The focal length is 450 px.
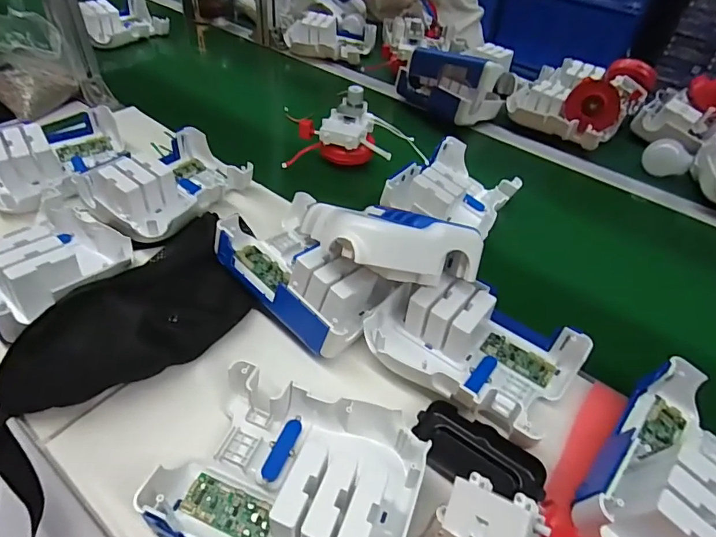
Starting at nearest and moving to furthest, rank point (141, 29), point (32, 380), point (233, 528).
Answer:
point (233, 528), point (32, 380), point (141, 29)

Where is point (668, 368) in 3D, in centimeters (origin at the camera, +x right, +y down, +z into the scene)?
(27.8, 8.9, 40.2)

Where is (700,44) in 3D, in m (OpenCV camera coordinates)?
(1.341, -0.879, 1.759)

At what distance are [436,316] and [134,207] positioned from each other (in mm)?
388

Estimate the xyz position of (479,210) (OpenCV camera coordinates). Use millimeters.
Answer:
(179, -85, 659)

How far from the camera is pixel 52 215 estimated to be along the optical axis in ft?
1.765

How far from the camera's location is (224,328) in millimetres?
469

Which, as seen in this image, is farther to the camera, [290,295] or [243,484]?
[290,295]

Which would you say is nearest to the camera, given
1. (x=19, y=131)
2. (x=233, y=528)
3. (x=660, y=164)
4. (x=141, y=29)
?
(x=233, y=528)

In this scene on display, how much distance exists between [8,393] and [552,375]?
19.85 inches

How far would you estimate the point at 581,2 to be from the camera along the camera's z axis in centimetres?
178.1

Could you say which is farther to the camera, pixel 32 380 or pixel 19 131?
pixel 19 131

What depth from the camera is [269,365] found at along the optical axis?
0.452 meters

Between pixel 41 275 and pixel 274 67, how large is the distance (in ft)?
2.748

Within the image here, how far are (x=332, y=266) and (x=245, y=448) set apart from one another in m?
0.187

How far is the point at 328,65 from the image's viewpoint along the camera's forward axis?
1.043 m

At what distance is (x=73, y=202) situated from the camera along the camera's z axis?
0.580 metres

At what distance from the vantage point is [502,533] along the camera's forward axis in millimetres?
276

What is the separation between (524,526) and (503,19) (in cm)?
218.3

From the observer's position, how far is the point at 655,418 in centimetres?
41.0

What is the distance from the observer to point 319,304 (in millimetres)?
456
